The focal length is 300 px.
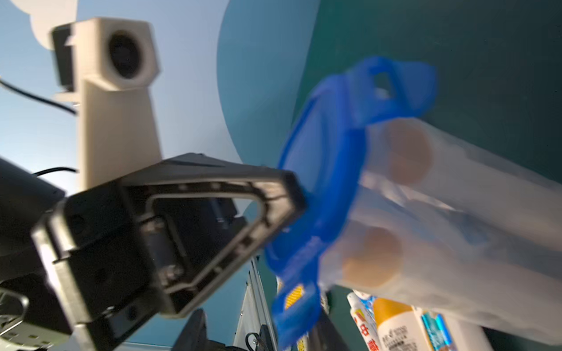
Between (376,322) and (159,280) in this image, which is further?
(376,322)

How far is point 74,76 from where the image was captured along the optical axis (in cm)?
14.0

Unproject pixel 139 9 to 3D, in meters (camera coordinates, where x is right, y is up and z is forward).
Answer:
(-0.301, 0.327, 0.585)

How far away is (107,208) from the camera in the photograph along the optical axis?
126mm

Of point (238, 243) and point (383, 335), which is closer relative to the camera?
point (238, 243)

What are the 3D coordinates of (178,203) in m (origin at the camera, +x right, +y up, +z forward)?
(-0.048, -0.012, 0.136)

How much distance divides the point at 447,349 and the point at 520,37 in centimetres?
18.9

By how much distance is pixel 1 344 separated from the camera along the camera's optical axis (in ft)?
0.881

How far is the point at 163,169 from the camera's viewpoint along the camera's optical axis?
0.437 ft

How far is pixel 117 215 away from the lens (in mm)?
129

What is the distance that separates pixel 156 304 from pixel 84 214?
0.052 metres

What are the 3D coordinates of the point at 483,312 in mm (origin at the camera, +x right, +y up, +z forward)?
(86, -55, 142)

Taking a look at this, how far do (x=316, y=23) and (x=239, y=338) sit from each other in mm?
709

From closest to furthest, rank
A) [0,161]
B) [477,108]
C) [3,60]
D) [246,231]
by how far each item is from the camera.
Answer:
[246,231] → [0,161] → [477,108] → [3,60]

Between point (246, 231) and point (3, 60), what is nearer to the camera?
point (246, 231)

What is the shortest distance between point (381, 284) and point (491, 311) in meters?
0.056

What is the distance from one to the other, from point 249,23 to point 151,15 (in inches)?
8.29

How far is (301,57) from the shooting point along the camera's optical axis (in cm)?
68.4

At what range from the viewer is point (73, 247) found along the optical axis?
4.49 inches

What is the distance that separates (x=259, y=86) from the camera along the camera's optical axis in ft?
2.235

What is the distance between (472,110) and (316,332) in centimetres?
21.3

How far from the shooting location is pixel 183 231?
5.31 inches

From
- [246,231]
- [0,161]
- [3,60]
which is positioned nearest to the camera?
[246,231]
